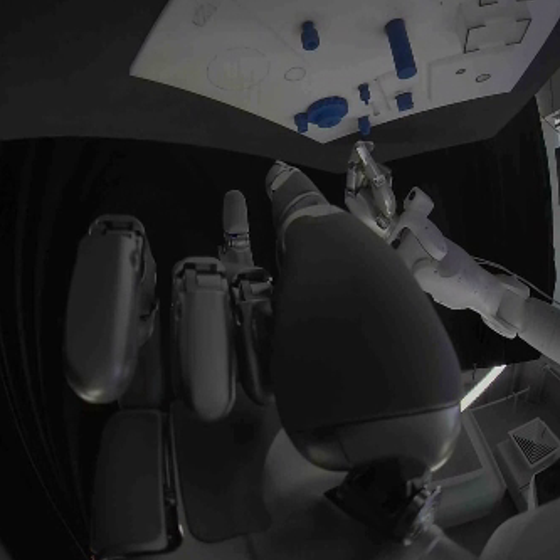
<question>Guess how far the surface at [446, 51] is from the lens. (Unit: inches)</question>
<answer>Looks like 5.9 inches.</answer>
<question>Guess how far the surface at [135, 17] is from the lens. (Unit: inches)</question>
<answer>Looks like 3.6 inches.</answer>
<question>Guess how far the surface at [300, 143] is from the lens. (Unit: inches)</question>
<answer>Looks like 17.2 inches.</answer>
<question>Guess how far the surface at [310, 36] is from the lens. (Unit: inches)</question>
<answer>Looks like 4.6 inches.</answer>
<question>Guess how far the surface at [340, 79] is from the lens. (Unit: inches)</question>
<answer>Looks like 8.5 inches.</answer>
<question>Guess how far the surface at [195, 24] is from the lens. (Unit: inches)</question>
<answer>Looks like 4.4 inches.</answer>
